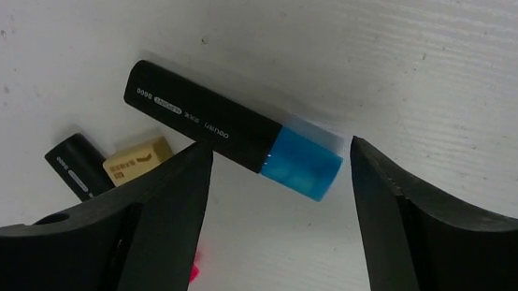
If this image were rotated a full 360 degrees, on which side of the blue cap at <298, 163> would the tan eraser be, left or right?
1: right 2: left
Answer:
2: left
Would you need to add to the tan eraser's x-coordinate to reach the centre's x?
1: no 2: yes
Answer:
2: yes
